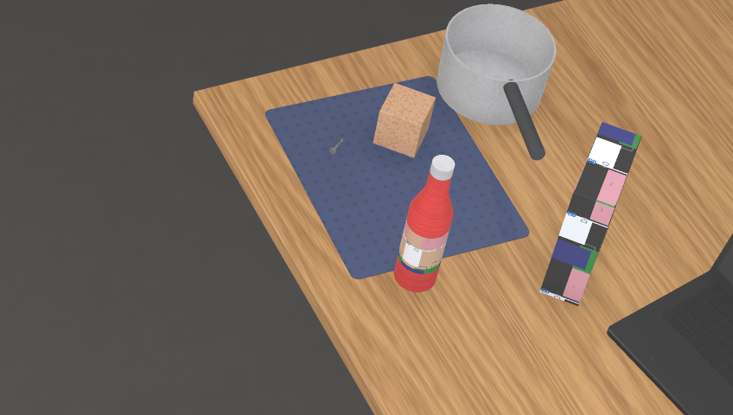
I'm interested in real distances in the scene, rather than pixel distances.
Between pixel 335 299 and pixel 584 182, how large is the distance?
1.232 ft

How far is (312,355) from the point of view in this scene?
3494mm

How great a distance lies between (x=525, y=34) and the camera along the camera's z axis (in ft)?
9.12

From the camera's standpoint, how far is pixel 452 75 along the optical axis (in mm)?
2693

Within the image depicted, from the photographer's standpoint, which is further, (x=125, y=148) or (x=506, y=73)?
(x=125, y=148)

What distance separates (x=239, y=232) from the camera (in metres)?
3.68

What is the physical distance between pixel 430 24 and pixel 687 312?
1793 mm

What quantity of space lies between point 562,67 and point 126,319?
1.11 meters

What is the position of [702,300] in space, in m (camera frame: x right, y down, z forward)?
(0.474, 0.131, 2.529)

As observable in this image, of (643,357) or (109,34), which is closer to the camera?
(643,357)

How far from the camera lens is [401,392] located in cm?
236.4

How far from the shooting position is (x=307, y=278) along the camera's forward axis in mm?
2470

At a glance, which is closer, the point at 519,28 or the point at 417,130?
the point at 417,130

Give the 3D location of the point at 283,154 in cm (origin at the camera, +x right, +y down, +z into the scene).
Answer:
(-12.2, -7.8, 262.0)

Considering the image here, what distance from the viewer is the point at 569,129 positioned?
274.0 centimetres

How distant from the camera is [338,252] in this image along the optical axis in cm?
250.9

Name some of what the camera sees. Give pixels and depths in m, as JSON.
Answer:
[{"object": "box", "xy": [404, 120], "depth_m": 2.604}, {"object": "pot", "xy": [499, 57], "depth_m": 2.817}]

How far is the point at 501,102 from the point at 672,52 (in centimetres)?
36.9
